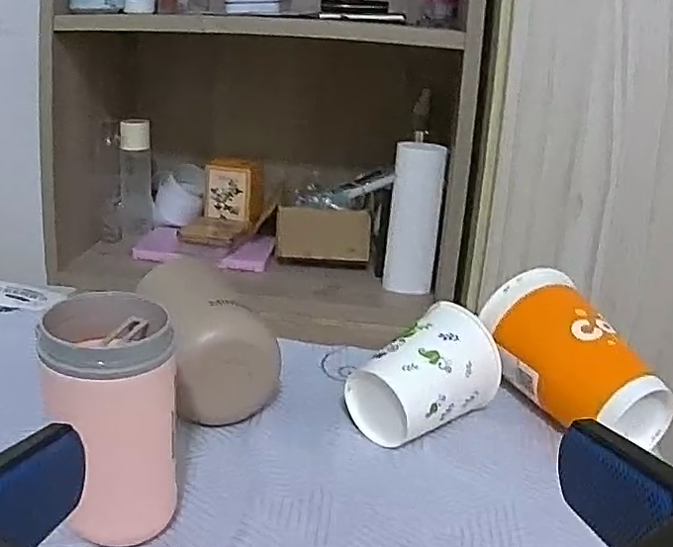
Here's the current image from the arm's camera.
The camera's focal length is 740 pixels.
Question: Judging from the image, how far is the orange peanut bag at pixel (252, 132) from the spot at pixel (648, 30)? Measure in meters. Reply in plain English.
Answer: No orange peanut bag in view, so I can't say.

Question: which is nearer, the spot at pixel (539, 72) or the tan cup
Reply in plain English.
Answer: The tan cup sits closer.

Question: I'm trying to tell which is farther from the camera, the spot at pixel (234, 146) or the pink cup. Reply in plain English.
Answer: The spot at pixel (234, 146) is further away.

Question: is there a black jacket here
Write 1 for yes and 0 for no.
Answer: 0

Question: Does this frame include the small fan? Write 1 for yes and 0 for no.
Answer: 0

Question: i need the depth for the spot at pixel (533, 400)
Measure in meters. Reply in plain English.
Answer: Roughly 0.469 metres.

